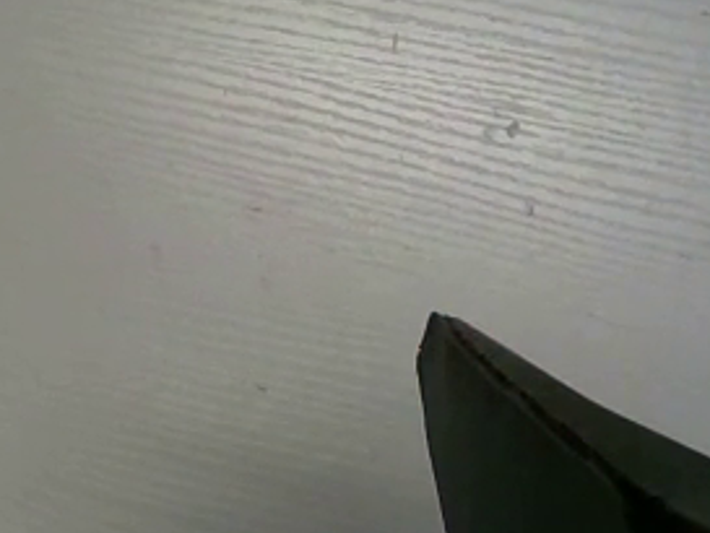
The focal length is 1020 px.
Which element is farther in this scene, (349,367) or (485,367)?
(349,367)

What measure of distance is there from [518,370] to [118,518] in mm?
210

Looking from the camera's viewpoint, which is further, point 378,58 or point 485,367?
point 378,58

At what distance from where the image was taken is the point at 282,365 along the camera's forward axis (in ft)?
0.98

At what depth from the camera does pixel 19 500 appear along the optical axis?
1.010ft

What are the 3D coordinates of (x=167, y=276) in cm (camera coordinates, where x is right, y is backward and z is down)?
(-5.6, -30.2, 0.3)

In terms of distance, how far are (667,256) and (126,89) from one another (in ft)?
0.53

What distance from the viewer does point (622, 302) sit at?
286mm

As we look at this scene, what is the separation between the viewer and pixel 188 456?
301 mm

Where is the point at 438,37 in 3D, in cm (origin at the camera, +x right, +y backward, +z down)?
(2.3, -29.2, -6.4)

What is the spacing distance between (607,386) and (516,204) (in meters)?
0.05

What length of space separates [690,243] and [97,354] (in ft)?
0.56

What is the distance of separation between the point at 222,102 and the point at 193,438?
10.0 cm

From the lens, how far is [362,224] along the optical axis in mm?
295

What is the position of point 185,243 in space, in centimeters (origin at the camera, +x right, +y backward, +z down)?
(-5.1, -30.1, -0.7)

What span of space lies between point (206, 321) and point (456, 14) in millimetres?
113

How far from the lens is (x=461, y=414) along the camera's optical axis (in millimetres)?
135

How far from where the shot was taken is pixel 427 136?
0.29 m

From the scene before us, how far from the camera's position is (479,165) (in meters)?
0.29

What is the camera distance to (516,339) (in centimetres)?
29.0
